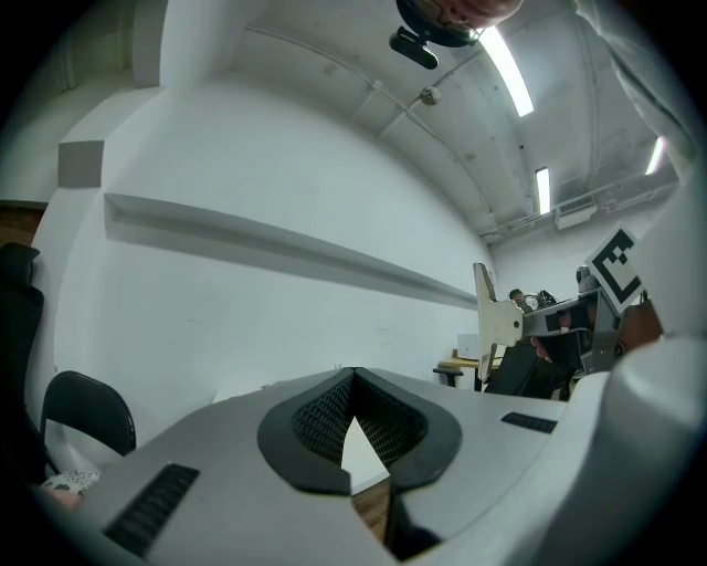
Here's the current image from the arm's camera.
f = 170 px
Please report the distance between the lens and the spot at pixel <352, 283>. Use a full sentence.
From where the picture was taken, the spot at pixel <352, 283> is about 1078mm away.
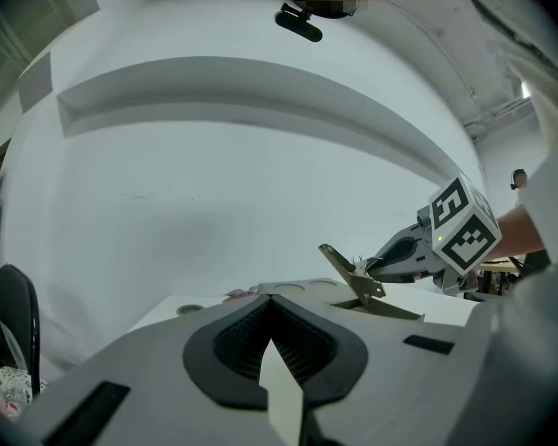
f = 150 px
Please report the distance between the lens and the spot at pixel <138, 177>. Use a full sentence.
From where the picture was taken, the spot at pixel <138, 177> is about 365mm away.
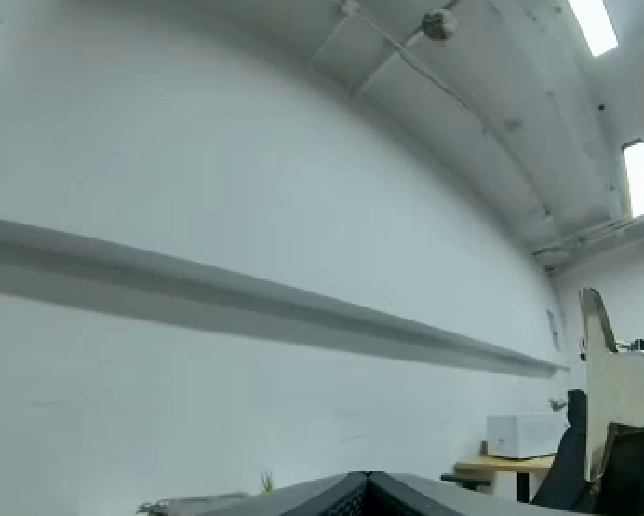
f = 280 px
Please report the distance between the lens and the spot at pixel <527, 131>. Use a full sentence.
From where the picture was taken, the spot at pixel <527, 131> is about 2205mm away.
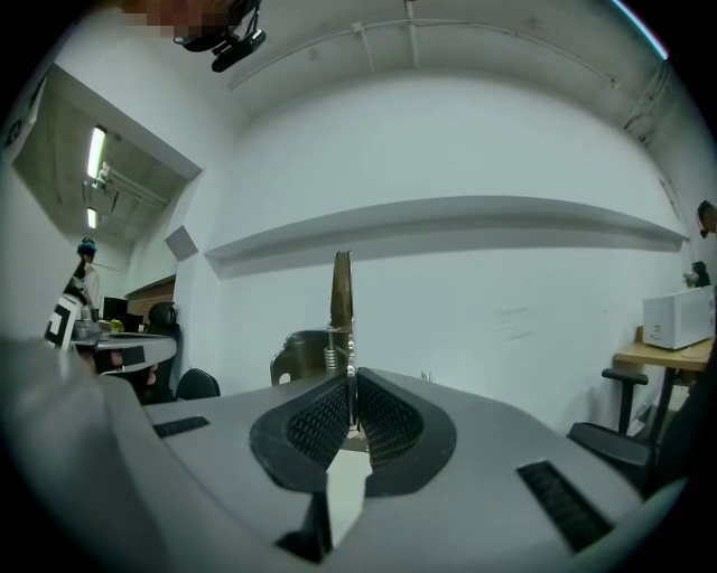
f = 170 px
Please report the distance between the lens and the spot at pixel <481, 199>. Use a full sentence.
From where the picture was taken, the spot at pixel <481, 199> is about 529mm away.
